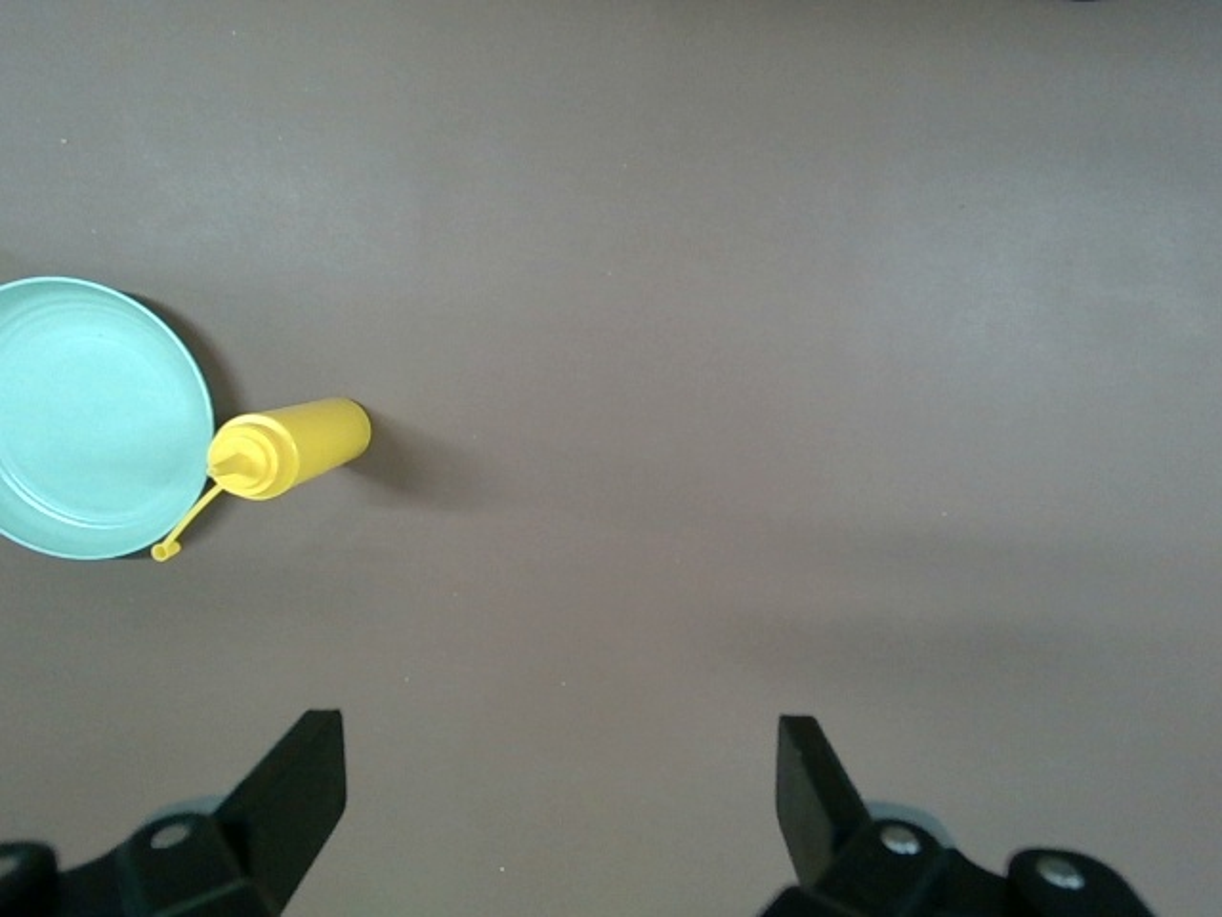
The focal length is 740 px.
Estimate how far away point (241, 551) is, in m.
0.55
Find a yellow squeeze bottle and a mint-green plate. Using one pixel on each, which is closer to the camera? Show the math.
Yellow squeeze bottle: pixel (264, 453), depth: about 39.7 cm
Mint-green plate: pixel (104, 392), depth: about 53.1 cm
Comparison: 39.7 < 53.1
Answer: yellow squeeze bottle
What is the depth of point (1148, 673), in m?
0.57
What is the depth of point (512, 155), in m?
0.51
